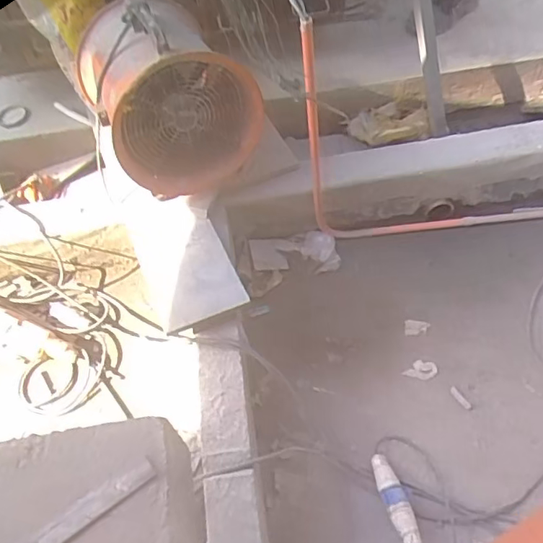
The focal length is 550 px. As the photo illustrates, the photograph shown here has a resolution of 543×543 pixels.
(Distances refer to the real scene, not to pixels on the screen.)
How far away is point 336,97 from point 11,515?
156.6 centimetres

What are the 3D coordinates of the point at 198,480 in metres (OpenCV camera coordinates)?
(-0.148, 0.424, 1.129)

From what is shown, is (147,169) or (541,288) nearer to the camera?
(147,169)

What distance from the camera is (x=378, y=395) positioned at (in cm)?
137.5

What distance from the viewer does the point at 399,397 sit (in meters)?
1.370

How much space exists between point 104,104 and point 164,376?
68.6 cm

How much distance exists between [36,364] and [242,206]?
2.244 ft

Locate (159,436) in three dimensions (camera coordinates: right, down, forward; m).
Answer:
(-0.115, 0.169, 0.569)

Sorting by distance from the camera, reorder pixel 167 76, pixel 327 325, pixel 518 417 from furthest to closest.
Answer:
pixel 327 325 → pixel 518 417 → pixel 167 76

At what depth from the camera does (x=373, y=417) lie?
134.5 centimetres

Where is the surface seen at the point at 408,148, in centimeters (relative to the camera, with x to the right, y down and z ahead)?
(38.7, -34.8, 155.5)

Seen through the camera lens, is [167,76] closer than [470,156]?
Yes

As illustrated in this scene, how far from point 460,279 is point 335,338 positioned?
39.7 centimetres

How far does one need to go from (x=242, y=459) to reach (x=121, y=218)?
711 millimetres

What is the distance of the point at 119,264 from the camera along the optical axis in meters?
1.623

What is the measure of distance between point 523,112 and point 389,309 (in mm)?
1043

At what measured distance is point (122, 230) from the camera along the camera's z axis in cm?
147.8

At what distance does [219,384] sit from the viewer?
47.33 inches

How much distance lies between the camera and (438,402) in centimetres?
135.7

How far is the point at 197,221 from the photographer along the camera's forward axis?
1397 millimetres

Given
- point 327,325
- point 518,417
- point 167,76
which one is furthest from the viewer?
point 327,325

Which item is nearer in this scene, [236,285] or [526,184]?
[236,285]

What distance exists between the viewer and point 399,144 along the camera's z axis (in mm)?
1563
